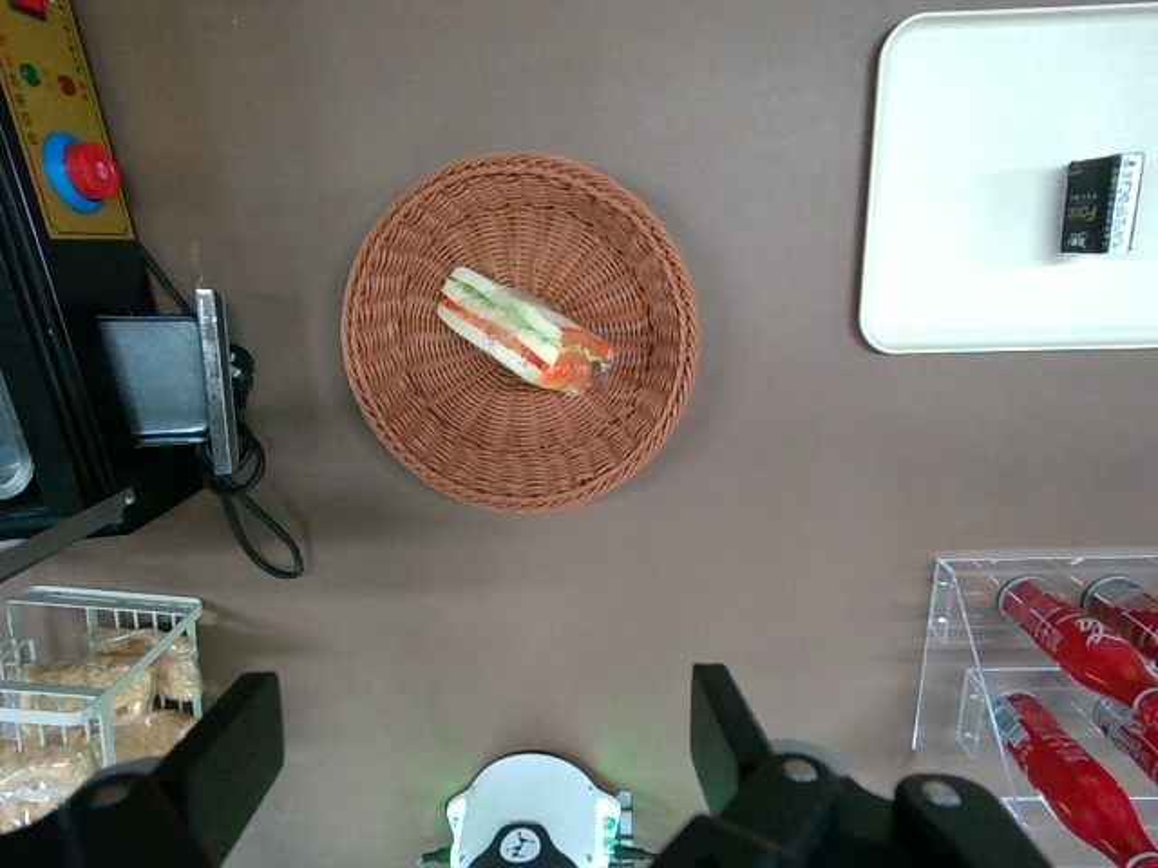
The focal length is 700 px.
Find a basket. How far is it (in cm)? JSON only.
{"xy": [536, 221], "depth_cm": 58.6}
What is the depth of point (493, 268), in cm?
60.2
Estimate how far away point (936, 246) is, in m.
0.595
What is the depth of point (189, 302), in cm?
63.1
